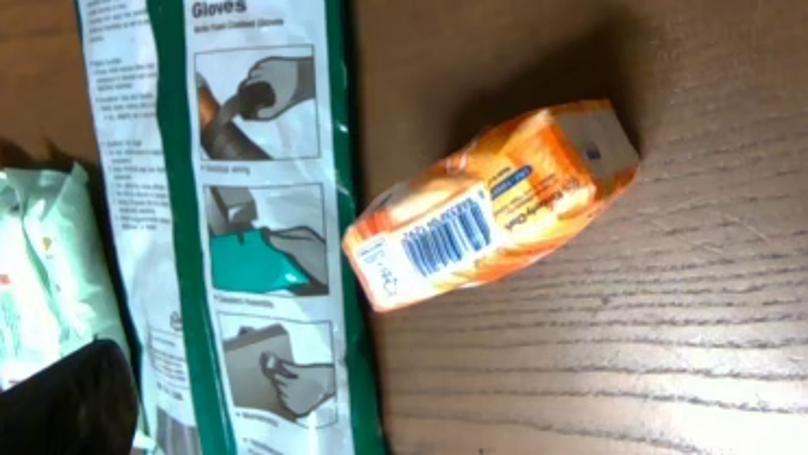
What's the approach-axis offset to the small orange packet seen at (467, 223) from the fingertips?
=> 3.1 in.
